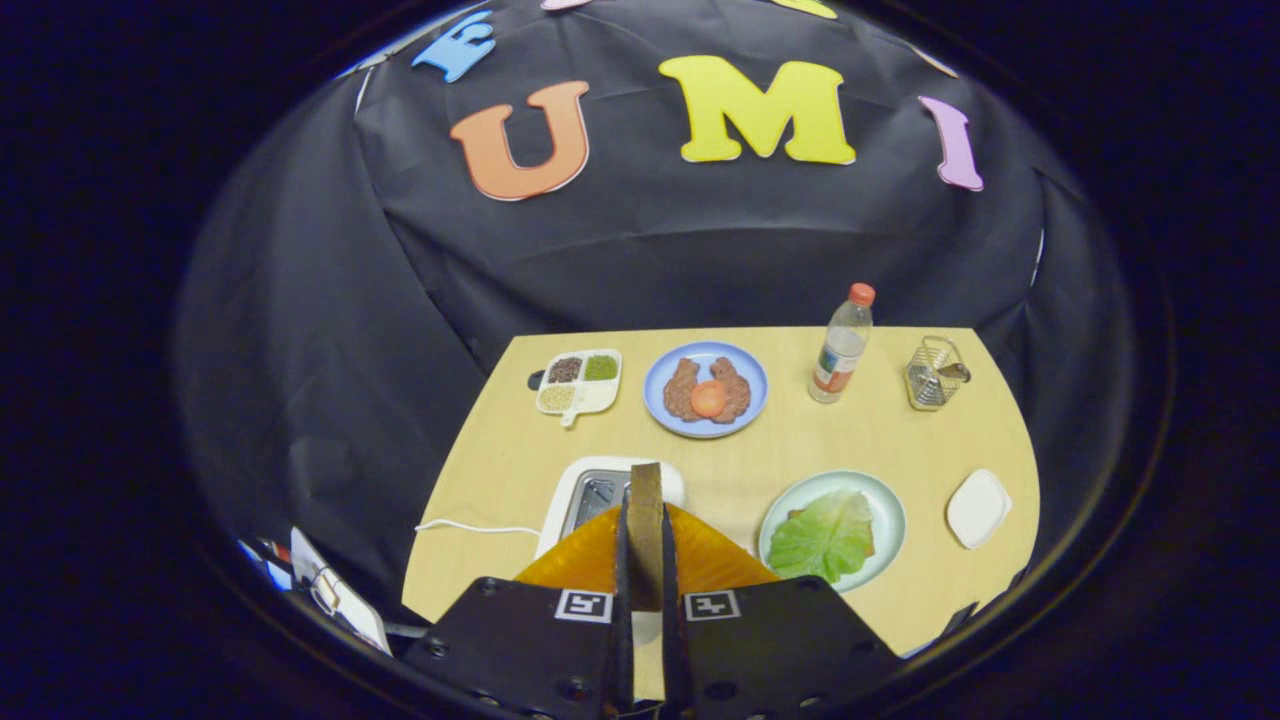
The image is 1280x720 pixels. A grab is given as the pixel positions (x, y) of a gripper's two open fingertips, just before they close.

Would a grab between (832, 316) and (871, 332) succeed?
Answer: No

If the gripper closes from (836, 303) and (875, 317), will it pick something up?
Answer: Yes

